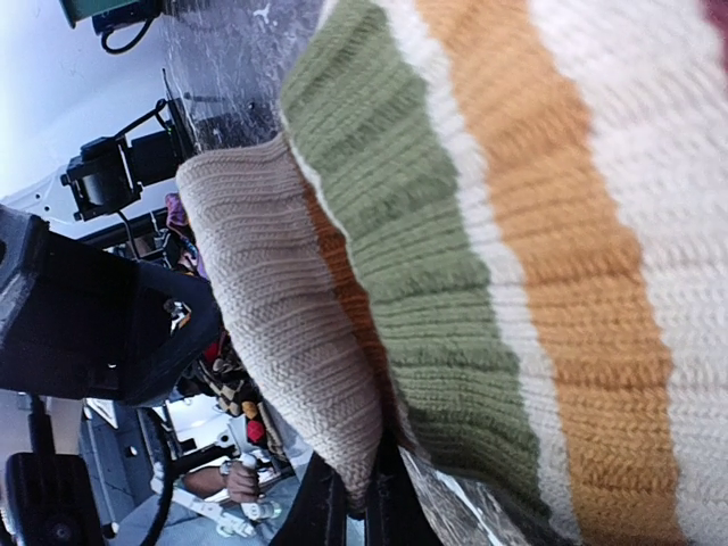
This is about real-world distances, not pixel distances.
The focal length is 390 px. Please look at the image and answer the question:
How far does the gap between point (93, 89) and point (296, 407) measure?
0.834 m

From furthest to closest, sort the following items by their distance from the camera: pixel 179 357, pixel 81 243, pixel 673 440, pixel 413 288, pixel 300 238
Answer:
pixel 81 243 → pixel 179 357 → pixel 300 238 → pixel 413 288 → pixel 673 440

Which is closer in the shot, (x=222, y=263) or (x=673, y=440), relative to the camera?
(x=673, y=440)

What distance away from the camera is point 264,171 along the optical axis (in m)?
0.091

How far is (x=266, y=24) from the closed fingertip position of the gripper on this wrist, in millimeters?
134

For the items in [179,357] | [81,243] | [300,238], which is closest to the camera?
[300,238]

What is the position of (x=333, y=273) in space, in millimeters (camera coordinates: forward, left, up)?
(88, 5, 0)

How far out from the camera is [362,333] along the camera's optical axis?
0.085 m

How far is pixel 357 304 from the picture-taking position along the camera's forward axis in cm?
8.5

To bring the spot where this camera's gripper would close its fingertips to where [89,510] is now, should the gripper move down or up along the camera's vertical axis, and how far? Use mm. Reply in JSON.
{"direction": "down", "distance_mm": 45}

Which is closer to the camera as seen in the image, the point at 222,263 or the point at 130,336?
the point at 222,263

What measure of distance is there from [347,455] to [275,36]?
0.114m

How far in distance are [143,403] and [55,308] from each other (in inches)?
2.14

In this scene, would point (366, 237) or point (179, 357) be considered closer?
point (366, 237)

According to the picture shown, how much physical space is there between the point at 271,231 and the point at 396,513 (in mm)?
65

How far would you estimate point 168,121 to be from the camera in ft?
1.539

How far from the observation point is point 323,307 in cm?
8.3

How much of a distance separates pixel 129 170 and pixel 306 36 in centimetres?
41.2

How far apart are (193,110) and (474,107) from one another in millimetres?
329

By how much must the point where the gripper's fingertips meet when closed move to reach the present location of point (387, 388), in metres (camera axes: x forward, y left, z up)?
(-0.010, -0.007, 0.026)

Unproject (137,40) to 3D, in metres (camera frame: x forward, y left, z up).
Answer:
(0.483, 0.349, 0.373)

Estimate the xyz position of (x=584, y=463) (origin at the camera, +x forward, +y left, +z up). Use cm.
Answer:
(4.4, -3.3, -2.7)

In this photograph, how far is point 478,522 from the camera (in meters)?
0.091

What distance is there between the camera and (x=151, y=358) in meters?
0.131

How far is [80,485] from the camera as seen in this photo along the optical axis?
11.7 cm

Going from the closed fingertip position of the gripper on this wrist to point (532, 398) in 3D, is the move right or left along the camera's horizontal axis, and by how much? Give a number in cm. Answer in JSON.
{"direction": "right", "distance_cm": 2.5}

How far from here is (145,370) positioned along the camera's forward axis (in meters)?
0.134
